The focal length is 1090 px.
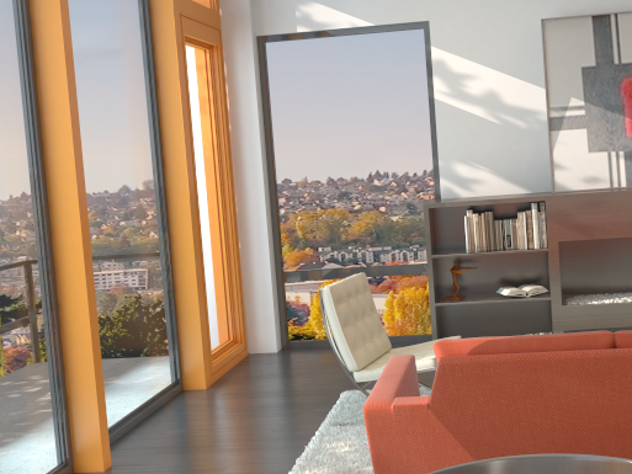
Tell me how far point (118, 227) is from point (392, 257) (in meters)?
2.83

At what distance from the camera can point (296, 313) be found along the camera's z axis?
9.09 metres

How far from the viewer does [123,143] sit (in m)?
6.95

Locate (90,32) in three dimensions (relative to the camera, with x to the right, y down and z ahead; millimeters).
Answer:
(-1327, -1206, 6516)

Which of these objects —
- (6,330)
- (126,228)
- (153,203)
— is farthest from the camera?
(153,203)

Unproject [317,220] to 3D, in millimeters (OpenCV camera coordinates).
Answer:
(12, -132, 8999)

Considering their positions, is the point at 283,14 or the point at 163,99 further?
the point at 283,14

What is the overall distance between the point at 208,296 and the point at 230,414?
5.23 ft

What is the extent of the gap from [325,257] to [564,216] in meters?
2.08

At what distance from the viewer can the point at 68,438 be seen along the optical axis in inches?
227

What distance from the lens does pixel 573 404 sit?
390 cm

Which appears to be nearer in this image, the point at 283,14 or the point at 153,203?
the point at 153,203

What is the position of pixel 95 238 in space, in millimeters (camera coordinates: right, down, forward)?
(-1274, 7, 6386)

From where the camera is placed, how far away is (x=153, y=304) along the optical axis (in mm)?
7305

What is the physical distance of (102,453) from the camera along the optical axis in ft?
19.0

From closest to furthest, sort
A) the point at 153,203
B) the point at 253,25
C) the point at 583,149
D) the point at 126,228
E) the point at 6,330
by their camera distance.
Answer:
the point at 6,330 < the point at 126,228 < the point at 153,203 < the point at 583,149 < the point at 253,25

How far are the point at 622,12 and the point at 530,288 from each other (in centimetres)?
222

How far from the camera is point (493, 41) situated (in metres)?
8.56

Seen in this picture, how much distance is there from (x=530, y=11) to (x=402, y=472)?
5.31 meters

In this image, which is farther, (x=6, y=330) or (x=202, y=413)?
(x=202, y=413)

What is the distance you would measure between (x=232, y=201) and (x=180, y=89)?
142 cm

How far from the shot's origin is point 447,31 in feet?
28.3

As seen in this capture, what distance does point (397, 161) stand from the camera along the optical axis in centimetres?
885
